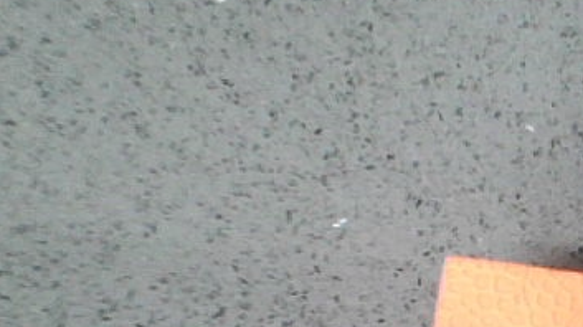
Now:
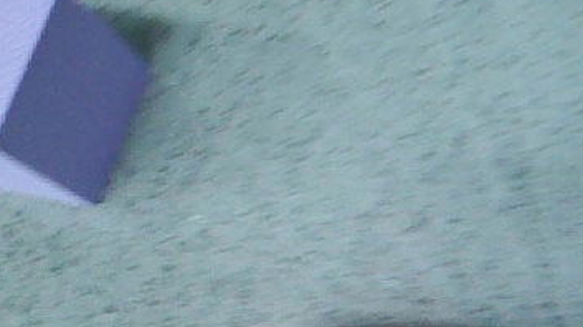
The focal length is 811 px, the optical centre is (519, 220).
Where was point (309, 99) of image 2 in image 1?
out of view
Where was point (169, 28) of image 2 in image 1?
out of view
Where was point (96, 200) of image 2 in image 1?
out of view
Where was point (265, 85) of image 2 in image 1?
out of view
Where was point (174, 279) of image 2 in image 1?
out of view
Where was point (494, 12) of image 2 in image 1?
out of view
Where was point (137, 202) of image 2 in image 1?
out of view
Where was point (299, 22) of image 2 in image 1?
out of view
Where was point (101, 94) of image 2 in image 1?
out of view
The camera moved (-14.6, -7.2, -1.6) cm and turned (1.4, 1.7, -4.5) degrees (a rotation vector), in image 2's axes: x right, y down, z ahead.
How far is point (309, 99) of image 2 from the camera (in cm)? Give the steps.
Match in image 1: out of view, so can't triangulate
Depth by eye ≈ 32.1 cm
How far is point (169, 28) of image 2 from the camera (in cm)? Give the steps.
Match in image 1: out of view, so can't triangulate
Depth by eye ≈ 33.3 cm
